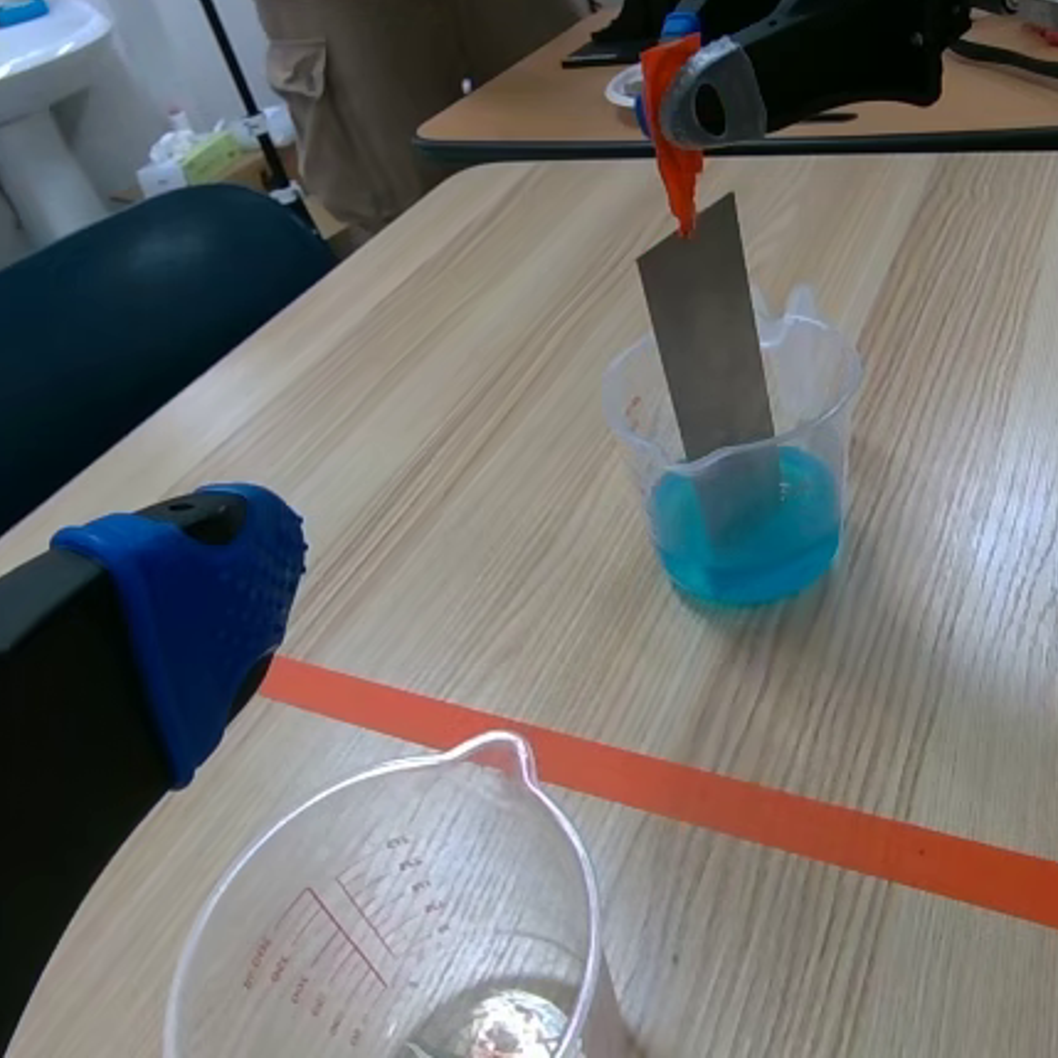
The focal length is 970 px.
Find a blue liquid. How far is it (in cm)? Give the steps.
Position in the image: (780, 551)
Edge pixels: (658, 552), (840, 508)
Span in pixels = √((840 - 658)² + (552 - 508)²) = 187 px
Actual span ≈ 7.0 cm
Depth = focal length × actual span / span in pixels = 970 × 7.0 / 187 = 36.3 cm
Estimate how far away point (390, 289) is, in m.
0.668
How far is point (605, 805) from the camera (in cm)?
32.0
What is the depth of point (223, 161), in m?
2.052
